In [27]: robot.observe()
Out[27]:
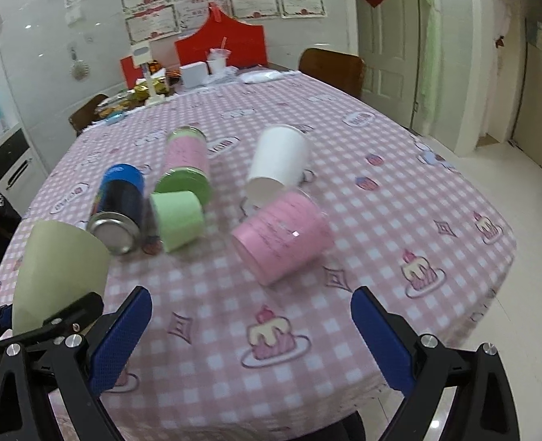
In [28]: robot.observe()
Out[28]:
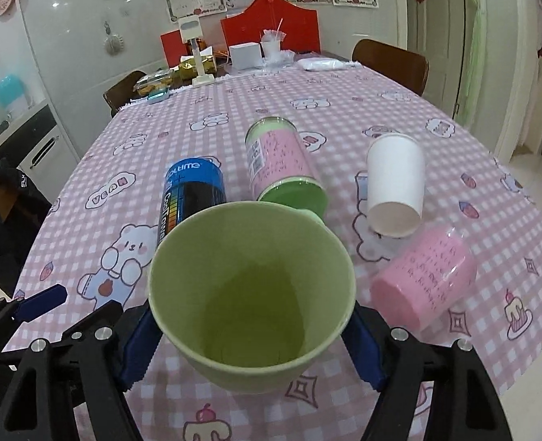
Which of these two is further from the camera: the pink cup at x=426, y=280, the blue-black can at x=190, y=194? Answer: blue-black can
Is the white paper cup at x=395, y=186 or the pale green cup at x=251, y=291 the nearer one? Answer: pale green cup
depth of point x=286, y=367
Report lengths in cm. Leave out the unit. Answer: 6.5
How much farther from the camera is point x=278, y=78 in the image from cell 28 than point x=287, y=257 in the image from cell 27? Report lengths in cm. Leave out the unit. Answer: 42.0
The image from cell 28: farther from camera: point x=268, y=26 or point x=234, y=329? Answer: point x=268, y=26
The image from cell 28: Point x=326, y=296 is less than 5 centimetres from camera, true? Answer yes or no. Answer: No
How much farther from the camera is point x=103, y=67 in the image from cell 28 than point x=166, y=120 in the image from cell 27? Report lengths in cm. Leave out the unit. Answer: 32.7
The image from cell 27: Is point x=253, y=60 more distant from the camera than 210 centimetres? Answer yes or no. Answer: No
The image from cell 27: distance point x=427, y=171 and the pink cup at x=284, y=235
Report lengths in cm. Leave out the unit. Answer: 27.9
